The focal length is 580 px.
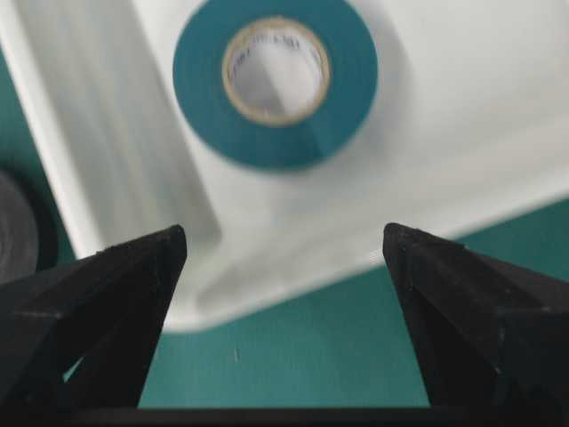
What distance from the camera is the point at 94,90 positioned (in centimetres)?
20.3

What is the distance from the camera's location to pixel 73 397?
0.117 m

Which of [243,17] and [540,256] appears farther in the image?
[540,256]

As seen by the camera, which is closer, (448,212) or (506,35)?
(448,212)

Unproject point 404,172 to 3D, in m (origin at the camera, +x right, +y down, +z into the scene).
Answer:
(0.047, -0.019, 0.221)

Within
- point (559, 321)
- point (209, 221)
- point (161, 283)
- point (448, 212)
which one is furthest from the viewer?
point (209, 221)

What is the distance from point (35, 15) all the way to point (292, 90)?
0.290 feet

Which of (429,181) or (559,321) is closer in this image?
(559,321)

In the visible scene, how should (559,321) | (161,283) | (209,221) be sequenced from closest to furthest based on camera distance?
(559,321)
(161,283)
(209,221)

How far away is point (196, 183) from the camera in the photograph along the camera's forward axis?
218 mm

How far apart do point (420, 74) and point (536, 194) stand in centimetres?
6.9

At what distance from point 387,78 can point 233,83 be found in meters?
0.062

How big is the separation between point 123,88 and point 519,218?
0.524 feet

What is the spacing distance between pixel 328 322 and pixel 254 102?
0.283 feet

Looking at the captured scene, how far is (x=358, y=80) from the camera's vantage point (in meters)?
0.202

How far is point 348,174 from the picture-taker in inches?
8.69

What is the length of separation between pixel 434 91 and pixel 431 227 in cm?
6.7

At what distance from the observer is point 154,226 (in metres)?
0.209

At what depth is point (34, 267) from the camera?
199 millimetres

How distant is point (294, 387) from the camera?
0.218 meters

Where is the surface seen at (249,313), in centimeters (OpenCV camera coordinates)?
(-1.2, 3.5, 21.9)

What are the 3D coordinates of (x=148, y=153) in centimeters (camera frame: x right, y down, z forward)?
(-5.0, -2.6, 21.7)

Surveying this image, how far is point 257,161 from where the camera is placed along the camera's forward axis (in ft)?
0.659
